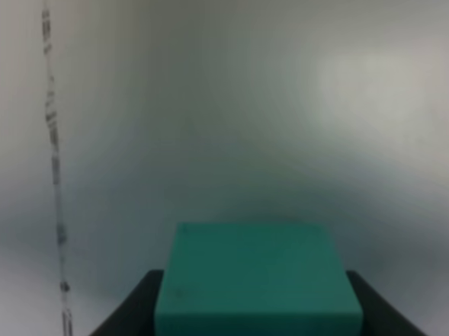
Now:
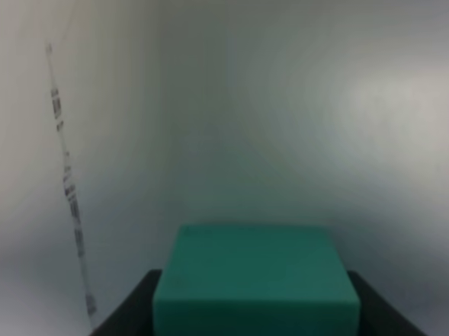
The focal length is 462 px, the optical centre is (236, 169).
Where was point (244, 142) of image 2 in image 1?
[227, 88]
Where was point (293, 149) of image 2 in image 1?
[271, 100]
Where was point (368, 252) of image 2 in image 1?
[327, 205]
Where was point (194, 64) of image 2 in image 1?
[188, 5]
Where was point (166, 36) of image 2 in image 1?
out of view
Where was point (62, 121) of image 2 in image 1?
[50, 44]
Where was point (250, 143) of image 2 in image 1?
[232, 90]
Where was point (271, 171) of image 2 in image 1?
[249, 119]
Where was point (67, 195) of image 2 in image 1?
[49, 120]
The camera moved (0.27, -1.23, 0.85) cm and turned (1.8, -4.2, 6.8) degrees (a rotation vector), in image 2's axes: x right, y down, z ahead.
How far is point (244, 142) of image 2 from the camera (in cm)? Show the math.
Same point in image 1: (227, 88)
Lens distortion: small
Corrected for the turn = (227, 88) rotated by (-1.8, 4.2, -6.8) degrees = (252, 102)
Parallax in y = 102 - 142 = -40 px
Pixels from centre = 102 - 169 = -67 px
Depth = (focal length · move down - pixels from centre · move ahead) / parallax = (462 · (-1.23) - (-67) · 0.85) / (-40) = (-568.26 - (-56.95)) / (-40) = -511.31 / (-40) = 12.8 cm
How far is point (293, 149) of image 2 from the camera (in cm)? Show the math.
Same point in image 1: (271, 100)
Lens distortion: small
Corrected for the turn = (271, 100) rotated by (-1.8, 4.2, -6.8) degrees = (297, 109)
Parallax in y = 109 - 149 = -40 px
Pixels from centre = 109 - 169 = -60 px
Depth = (focal length · move down - pixels from centre · move ahead) / parallax = (462 · (-1.23) - (-60) · 0.85) / (-40) = (-568.26 - (-51)) / (-40) = -517.26 / (-40) = 12.9 cm
